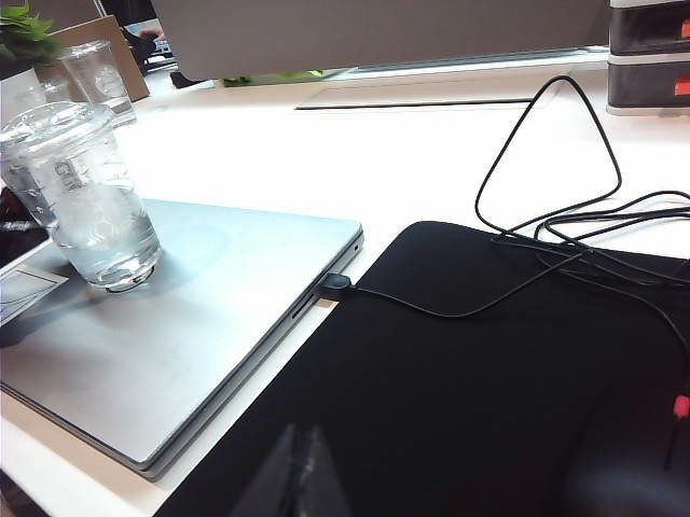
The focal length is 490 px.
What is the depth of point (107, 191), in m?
0.363
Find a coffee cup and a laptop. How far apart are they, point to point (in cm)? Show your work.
Coffee cup: pixel (92, 198), depth ≈ 35.8 cm
Laptop: pixel (206, 324), depth ≈ 32.5 cm
Offset in the image plane ≈ 12.7 cm
Depth offset = 35.8 - 32.5 = 3.3 cm
Distance = √(offset in the image plane² + depth offset²) = √(12.7² + 3.3²) = 13.1 cm
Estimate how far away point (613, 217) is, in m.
0.351
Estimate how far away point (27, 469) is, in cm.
28.1
